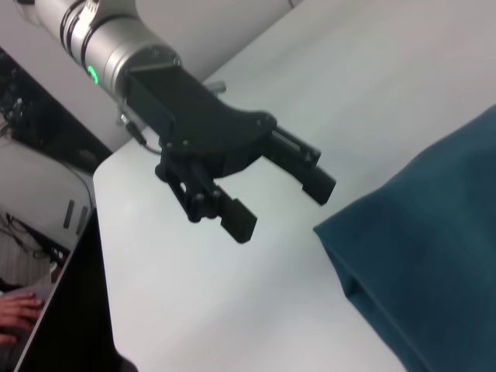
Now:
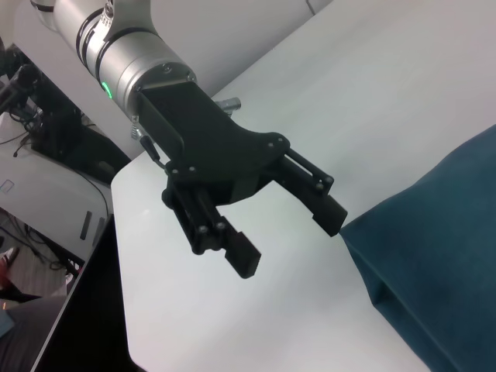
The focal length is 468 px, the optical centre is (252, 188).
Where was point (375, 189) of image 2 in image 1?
[350, 184]
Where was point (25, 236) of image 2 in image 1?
[7, 225]
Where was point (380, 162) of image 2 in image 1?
[356, 158]
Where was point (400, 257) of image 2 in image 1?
[370, 254]
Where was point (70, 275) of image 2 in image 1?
[55, 263]
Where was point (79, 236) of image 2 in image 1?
[62, 225]
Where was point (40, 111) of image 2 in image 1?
[20, 100]
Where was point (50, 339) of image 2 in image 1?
[36, 332]
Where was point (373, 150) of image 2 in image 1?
[349, 146]
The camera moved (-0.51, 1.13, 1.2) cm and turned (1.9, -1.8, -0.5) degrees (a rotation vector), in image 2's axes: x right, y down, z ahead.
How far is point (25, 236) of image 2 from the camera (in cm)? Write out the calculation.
Same point in image 1: (7, 225)
Lens distortion: small
Corrected for the turn = (7, 225) rotated by (-1.9, 1.8, 0.5) degrees = (24, 238)
Parallax in y = 238 − 236 = 2 px, too small to triangulate
Depth by eye ≈ 179.1 cm
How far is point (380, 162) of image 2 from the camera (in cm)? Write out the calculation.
Same point in image 1: (356, 158)
Lens distortion: small
Corrected for the turn = (356, 158) rotated by (-1.9, 1.8, 0.5) degrees = (372, 174)
Parallax in y = 174 − 162 = 12 px
Pixels from centre = 174 − 188 = -14 px
Depth = (focal length × move down − pixels from centre × move ahead) / parallax = (468 × 1.13 − (-14) × 1.2) / 12 = (528.84 − (-16.8)) / 12 = 545.64 / 12 = 45.5 cm
